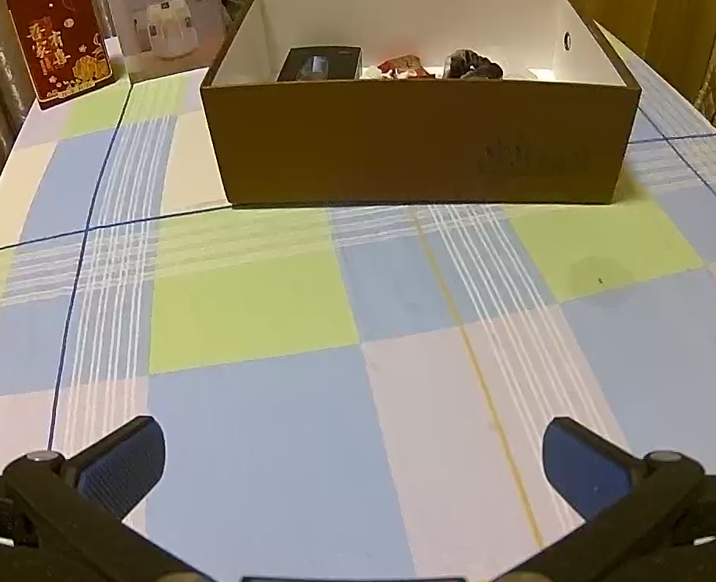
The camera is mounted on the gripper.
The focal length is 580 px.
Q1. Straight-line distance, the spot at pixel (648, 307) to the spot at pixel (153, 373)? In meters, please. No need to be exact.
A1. 0.36 m

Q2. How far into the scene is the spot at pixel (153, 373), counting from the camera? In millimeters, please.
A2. About 384 mm from the camera.

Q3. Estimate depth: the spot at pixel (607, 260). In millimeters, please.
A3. The camera is 434 mm from the spot at pixel (607, 260).

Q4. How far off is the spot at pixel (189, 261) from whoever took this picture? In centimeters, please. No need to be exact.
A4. 46 cm or so.

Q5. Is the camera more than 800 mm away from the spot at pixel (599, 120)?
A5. no

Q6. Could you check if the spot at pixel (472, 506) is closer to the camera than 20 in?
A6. yes

